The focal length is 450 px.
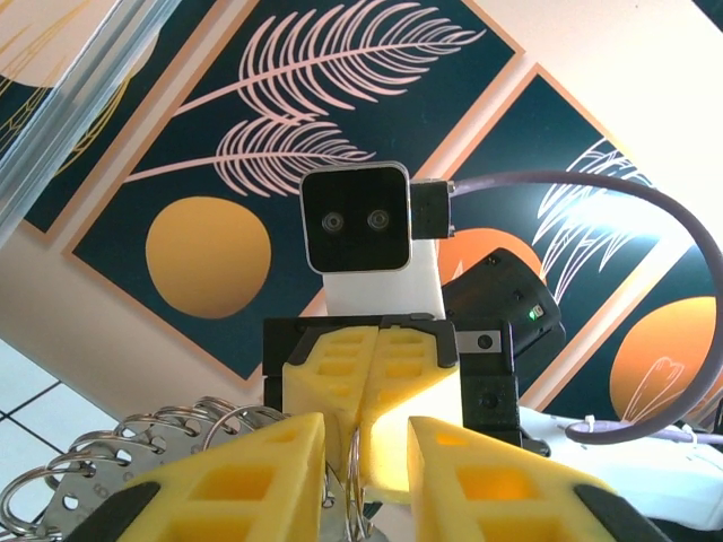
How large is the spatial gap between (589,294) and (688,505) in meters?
0.398

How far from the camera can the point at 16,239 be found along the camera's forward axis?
2.054ft

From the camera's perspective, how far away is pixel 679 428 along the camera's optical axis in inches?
14.46

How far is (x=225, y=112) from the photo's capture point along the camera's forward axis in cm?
60.9

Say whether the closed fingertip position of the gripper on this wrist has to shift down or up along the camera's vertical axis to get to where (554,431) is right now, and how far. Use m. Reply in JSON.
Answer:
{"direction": "down", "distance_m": 0.075}

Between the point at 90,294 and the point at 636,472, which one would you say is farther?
the point at 90,294

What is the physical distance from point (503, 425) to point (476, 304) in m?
0.083

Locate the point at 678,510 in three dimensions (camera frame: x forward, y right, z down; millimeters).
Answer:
(317, 228, 170)

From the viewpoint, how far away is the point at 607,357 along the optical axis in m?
0.692

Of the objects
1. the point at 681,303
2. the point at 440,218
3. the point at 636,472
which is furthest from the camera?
the point at 681,303

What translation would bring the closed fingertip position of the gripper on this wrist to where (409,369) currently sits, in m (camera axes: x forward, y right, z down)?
(0.030, 0.012, -0.008)

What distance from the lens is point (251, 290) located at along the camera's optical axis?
65.1 centimetres

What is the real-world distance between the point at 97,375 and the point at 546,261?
67.6 cm

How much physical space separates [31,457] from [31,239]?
12.59 inches

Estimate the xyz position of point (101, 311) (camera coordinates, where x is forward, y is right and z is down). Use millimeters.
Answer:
(643, -374, 54)

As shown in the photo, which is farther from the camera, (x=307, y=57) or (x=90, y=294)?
(x=90, y=294)

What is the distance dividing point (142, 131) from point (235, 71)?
0.496 ft

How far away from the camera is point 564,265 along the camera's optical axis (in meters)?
0.665

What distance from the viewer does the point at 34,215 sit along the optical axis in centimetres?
61.8

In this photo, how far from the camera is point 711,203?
0.657 meters

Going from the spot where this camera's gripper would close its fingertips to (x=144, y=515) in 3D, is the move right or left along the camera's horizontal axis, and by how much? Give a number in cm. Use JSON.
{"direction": "left", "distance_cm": 2.9}

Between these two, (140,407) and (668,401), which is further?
(668,401)

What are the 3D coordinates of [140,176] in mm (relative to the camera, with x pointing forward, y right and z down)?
(618, -304, -135)

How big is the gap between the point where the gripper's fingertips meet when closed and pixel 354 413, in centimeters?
0.8

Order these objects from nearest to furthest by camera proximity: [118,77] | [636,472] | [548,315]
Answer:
[548,315] → [636,472] → [118,77]

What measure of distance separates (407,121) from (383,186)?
0.483 meters

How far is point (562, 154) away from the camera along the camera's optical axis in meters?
0.636
